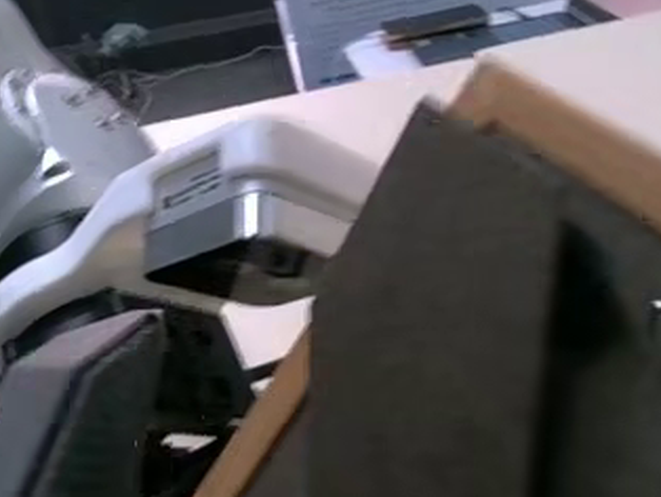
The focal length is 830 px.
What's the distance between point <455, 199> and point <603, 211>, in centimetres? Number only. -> 2.3
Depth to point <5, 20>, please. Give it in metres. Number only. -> 0.264
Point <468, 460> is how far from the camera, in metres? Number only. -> 0.121
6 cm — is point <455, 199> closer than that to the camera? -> Nope.
